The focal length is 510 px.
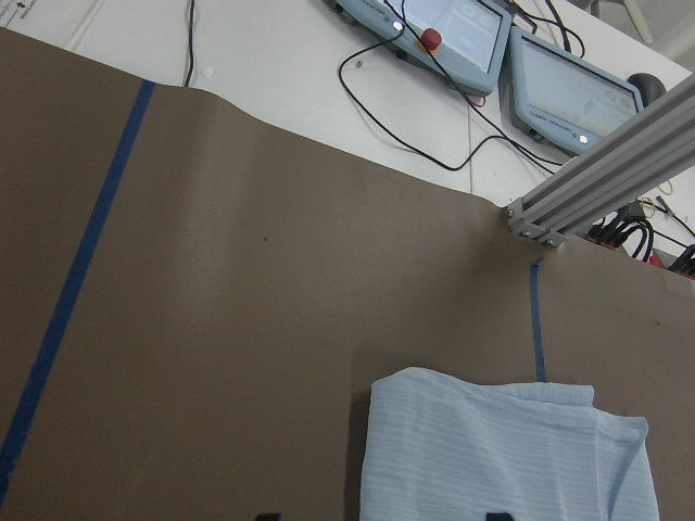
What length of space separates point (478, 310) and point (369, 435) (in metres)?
0.166

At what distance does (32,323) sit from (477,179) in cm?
56.7

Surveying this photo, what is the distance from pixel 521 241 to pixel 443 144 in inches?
9.07

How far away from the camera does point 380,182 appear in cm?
48.5

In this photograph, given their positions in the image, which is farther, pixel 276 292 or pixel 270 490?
pixel 276 292

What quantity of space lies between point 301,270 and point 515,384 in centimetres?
21.6

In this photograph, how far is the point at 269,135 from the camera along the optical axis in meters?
0.452

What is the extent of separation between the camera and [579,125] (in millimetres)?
820

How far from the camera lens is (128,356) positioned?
0.329 metres

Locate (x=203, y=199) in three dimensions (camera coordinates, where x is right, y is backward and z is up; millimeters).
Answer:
(-114, -399, 51)

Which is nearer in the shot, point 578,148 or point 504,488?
point 504,488

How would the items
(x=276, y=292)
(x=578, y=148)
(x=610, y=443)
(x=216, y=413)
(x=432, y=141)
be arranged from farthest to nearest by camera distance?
(x=578, y=148) → (x=432, y=141) → (x=610, y=443) → (x=276, y=292) → (x=216, y=413)

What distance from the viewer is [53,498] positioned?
283mm

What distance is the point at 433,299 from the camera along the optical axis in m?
0.455

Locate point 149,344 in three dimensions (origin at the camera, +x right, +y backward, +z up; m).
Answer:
(-0.133, -0.338, -0.054)

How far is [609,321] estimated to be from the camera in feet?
1.782

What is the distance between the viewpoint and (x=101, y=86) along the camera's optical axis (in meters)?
0.401

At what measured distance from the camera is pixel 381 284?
437 millimetres

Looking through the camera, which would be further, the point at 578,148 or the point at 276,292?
the point at 578,148

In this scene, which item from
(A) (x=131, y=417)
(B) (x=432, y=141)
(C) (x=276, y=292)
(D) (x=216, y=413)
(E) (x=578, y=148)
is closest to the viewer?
(A) (x=131, y=417)

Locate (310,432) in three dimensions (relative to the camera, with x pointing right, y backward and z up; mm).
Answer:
(-27, -359, -120)

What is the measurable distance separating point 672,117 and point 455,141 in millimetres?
359

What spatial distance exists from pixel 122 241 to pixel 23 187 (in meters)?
0.073
